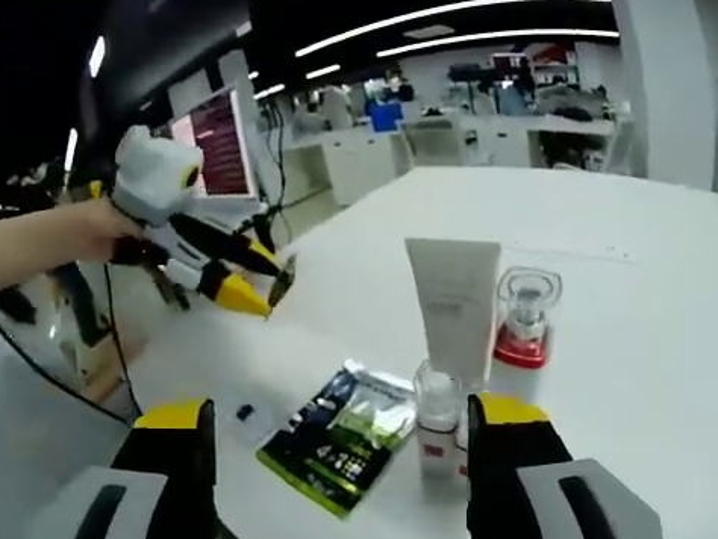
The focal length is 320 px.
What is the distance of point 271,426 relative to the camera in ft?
1.024

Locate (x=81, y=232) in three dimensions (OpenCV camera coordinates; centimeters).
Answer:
(-25.9, -3.3, 21.6)

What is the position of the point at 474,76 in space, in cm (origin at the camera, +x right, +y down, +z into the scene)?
(194.8, -313.0, 433.3)

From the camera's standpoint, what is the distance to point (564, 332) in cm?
33.6

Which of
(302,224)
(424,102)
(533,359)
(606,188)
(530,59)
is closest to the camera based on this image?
(533,359)

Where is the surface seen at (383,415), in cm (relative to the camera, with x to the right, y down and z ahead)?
(2.6, 14.7, 29.9)

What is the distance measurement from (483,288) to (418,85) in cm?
588.1

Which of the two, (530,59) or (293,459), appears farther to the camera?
(530,59)

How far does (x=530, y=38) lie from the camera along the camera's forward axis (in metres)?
3.703

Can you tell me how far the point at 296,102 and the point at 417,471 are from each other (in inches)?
224.61

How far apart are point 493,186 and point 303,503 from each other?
34.75 inches

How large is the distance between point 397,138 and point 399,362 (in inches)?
98.12

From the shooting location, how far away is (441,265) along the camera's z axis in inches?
7.82

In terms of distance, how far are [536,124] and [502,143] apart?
0.384 meters

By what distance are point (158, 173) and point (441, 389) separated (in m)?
0.272

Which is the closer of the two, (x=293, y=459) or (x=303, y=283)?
(x=293, y=459)

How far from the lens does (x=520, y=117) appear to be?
8.563ft

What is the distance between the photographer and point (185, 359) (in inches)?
17.24

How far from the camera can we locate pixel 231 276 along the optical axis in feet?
0.882

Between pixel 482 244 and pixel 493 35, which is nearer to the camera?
pixel 482 244

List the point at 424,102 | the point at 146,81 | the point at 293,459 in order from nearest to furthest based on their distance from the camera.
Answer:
the point at 293,459 < the point at 146,81 < the point at 424,102

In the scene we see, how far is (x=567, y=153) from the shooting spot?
2.389 metres

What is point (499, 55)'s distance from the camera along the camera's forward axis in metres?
3.809
